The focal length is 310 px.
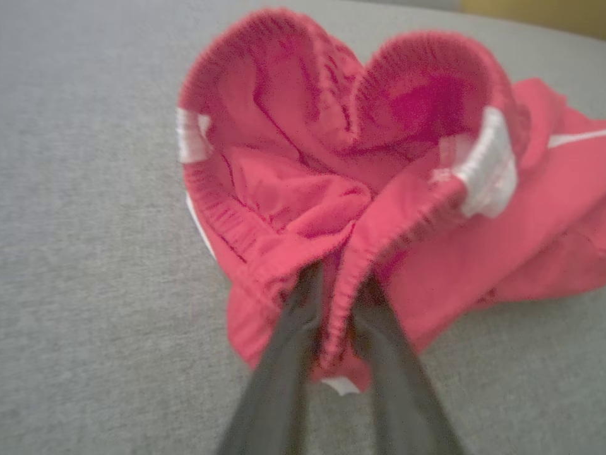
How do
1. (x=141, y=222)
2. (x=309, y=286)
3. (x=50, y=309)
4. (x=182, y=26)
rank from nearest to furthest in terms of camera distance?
(x=309, y=286) → (x=50, y=309) → (x=141, y=222) → (x=182, y=26)

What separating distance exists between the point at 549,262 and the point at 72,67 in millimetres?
271

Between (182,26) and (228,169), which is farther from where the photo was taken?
(182,26)

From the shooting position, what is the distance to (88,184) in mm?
146

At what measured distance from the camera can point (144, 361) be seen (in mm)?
112

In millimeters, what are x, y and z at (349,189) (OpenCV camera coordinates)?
(18, -15, 121)

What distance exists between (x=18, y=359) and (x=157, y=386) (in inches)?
1.88

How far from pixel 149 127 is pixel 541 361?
0.734ft

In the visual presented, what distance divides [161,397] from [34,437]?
0.127ft

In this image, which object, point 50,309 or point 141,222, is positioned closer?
point 50,309

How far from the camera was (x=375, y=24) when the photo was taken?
283 millimetres

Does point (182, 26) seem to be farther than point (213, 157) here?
Yes

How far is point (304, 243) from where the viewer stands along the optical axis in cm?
10.5

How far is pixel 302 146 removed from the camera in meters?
0.136

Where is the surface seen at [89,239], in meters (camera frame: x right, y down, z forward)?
(-0.086, 0.005, 0.132)

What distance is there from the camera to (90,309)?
0.119m

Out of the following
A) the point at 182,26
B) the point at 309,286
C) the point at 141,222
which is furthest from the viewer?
the point at 182,26

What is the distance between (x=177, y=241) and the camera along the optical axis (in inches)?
5.34

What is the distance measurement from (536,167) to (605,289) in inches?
3.62

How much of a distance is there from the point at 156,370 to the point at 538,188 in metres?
0.163

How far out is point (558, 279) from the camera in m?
0.115

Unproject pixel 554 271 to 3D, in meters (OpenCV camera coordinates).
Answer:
(0.103, 0.018, 0.114)

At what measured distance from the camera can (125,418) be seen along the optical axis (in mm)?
103
